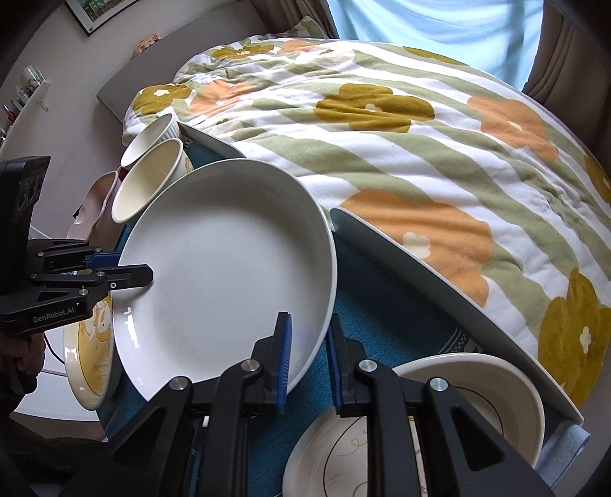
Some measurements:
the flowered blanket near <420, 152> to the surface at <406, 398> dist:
43.7cm.
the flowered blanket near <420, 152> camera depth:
37.3cm.
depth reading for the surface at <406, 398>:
6.4cm.
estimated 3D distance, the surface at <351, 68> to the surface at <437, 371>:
86.4cm.
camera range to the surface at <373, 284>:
15.3cm.
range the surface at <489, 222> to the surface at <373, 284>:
32.8cm.
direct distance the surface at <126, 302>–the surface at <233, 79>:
98.9cm.
